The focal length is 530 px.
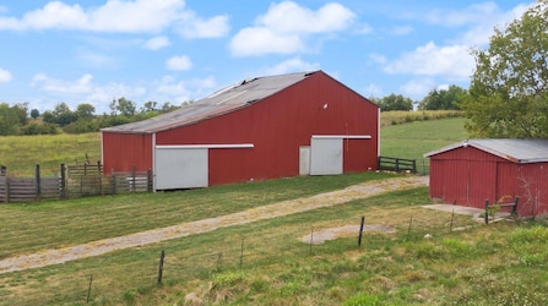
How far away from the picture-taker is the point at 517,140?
24118 mm

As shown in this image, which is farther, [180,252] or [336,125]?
[336,125]

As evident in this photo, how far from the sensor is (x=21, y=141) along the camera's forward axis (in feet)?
193

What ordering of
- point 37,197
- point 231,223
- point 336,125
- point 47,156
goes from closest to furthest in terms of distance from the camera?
point 231,223, point 37,197, point 336,125, point 47,156

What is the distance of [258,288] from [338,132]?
24057 mm

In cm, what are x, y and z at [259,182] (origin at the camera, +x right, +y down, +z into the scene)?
(-83, 171, 3021)

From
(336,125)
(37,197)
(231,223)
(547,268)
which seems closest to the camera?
(547,268)

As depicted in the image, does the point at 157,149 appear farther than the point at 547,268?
Yes

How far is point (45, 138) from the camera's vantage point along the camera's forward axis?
61806mm

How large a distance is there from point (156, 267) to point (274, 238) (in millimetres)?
4148

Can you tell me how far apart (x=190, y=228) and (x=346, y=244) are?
20.2 feet

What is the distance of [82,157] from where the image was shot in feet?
161

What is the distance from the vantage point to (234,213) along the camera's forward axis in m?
21.5

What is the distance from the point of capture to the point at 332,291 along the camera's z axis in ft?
35.0

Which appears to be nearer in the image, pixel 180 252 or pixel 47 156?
pixel 180 252

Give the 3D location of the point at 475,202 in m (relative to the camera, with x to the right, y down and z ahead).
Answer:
(8.42, 2.08, 21.95)

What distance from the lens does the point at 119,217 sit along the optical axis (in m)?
20.8

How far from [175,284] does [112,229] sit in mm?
7463

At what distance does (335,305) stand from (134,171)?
19463 mm

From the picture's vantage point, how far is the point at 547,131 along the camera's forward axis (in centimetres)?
2733

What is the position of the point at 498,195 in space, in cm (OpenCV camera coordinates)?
(899, 170, 2095)

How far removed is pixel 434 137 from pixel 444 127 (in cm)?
769

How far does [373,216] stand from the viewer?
1965cm
